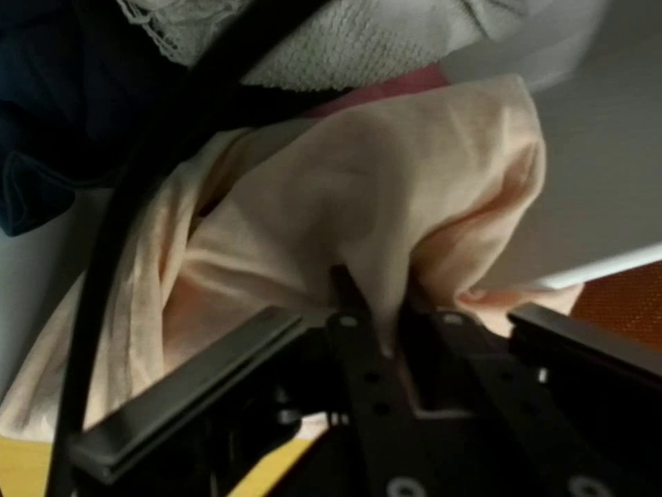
[request] What's the depth of the navy cloth at pixel [54, 104] in this frame (centimeters)?
[reply] 27.3 cm
[request] I want to know how far the shirt at pixel [288, 228] is from the camera. Report lengths in centimeters.
[reply] 17.5 cm
[request] farther from camera: the spot at [543, 110] or the spot at [416, 433]?
[reply] the spot at [543, 110]
